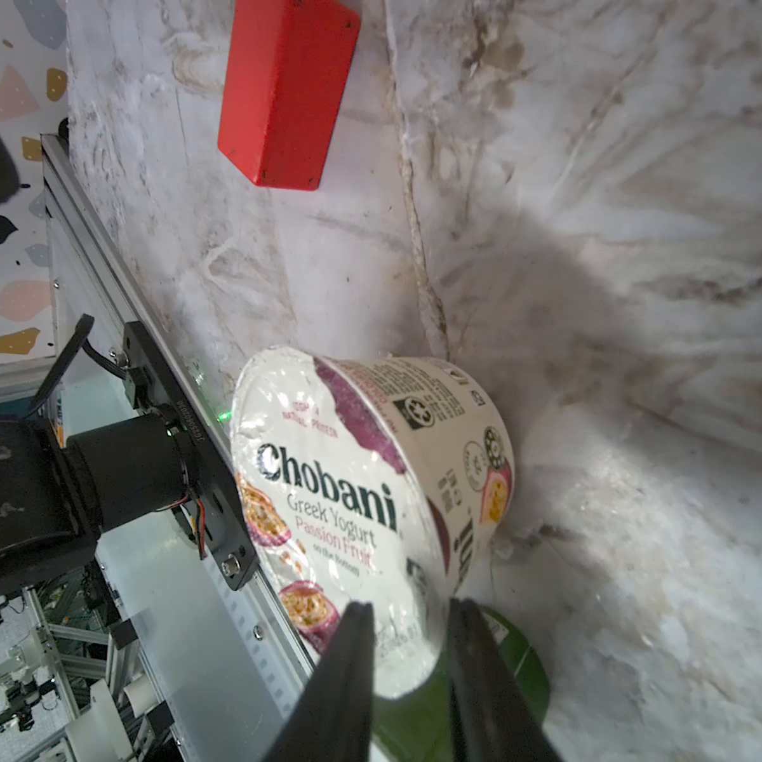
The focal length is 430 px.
[request] If y grows downward from the top of the photo, does the Chobani yogurt have a smaller y than the small red block located at x=291, y=38?
1. no
2. yes
[reply] 1.
[request] Treated as a south-up map, would the Chobani yogurt lie to the south of the small red block located at x=291, y=38?
1. no
2. yes
[reply] 1.
